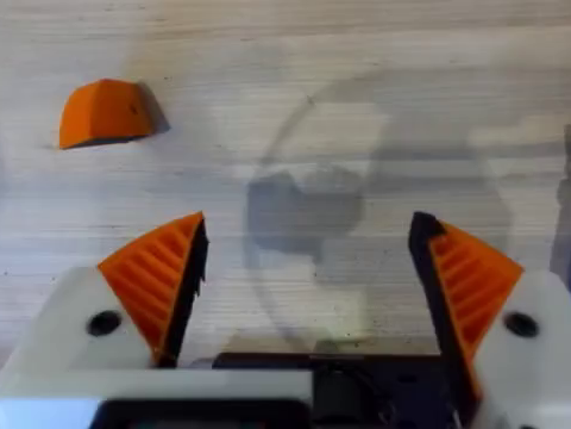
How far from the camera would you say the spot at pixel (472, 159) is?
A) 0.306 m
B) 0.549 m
A)
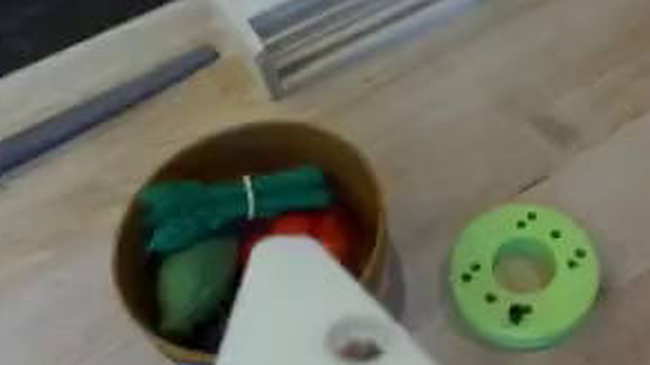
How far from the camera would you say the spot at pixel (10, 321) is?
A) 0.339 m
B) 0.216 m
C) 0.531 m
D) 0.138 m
C)
